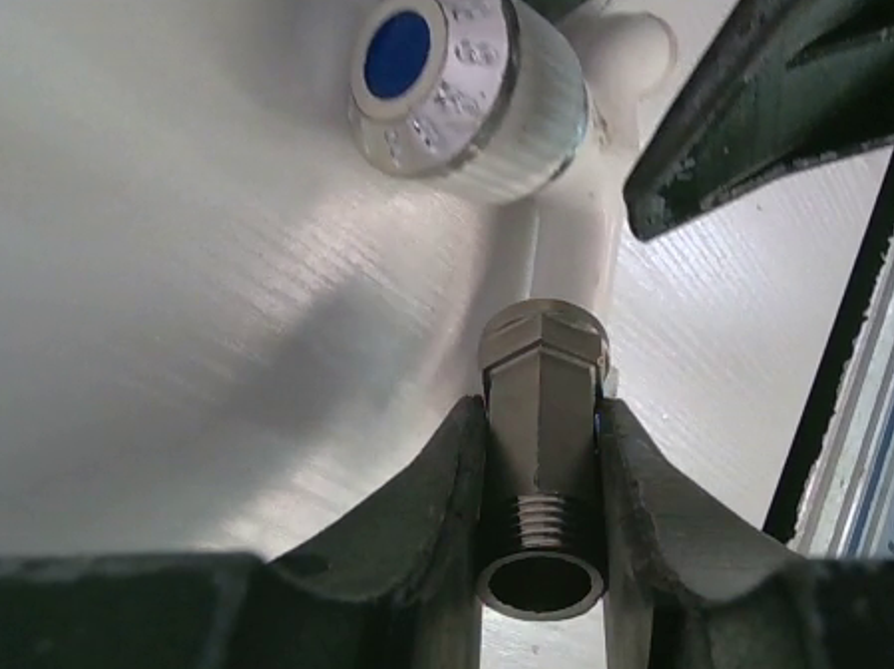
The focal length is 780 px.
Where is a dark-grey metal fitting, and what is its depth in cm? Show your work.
Position in the image: (542, 349)
Opposite edges: (541, 620), (543, 301)
Size in pixels = sqrt((543 - 541)**2 + (620 - 301)**2) = 319 px
Physical size ~ 5.6 cm
Depth = focal length * physical size / size in pixels = 780 * 5.6 / 319 = 13.7 cm
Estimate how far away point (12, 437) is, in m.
0.114
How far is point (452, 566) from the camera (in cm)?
8.4
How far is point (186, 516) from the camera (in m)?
0.134
